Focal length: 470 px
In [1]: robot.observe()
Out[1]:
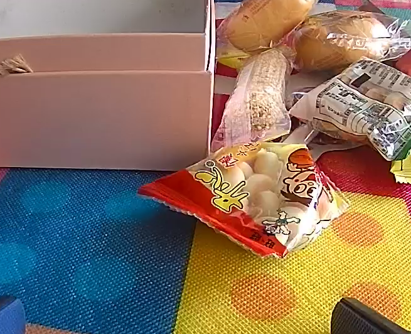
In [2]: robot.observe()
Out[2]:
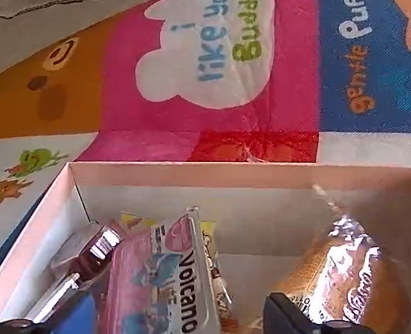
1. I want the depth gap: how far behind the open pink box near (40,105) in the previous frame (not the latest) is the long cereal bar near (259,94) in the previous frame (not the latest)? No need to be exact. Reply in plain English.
The front-to-back separation from the open pink box near (40,105) in the previous frame (not the latest) back to the long cereal bar near (259,94) in the previous frame (not the latest) is 4 cm.
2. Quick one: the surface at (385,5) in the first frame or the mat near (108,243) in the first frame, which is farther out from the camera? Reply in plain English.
Looking at the mat near (108,243) in the first frame and the surface at (385,5) in the first frame, the one further back is the surface at (385,5) in the first frame.
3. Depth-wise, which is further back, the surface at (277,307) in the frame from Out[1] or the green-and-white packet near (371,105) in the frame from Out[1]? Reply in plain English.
Comparing the surface at (277,307) in the frame from Out[1] with the green-and-white packet near (371,105) in the frame from Out[1], the object at greater depth is the green-and-white packet near (371,105) in the frame from Out[1].
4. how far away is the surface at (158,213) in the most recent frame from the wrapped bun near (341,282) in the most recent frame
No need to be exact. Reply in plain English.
Between the wrapped bun near (341,282) in the most recent frame and the surface at (158,213) in the most recent frame, the distance is 11 cm.
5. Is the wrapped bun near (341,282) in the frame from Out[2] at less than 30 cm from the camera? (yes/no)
Yes
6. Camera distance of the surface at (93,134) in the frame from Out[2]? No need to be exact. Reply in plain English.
The scene depth at the surface at (93,134) in the frame from Out[2] is 42 cm.
